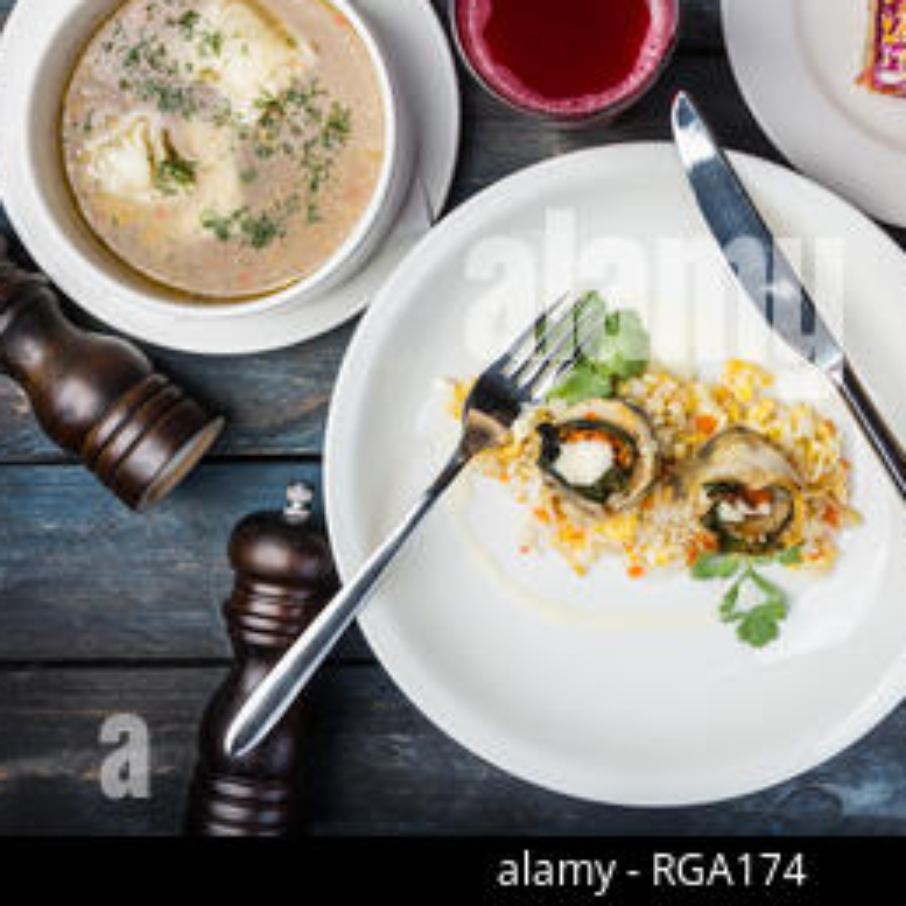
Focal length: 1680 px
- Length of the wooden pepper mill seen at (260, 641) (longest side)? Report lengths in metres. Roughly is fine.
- 0.15 m
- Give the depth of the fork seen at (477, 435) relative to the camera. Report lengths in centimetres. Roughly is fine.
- 70 cm
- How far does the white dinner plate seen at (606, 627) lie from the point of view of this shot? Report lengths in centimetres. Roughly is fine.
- 72 cm
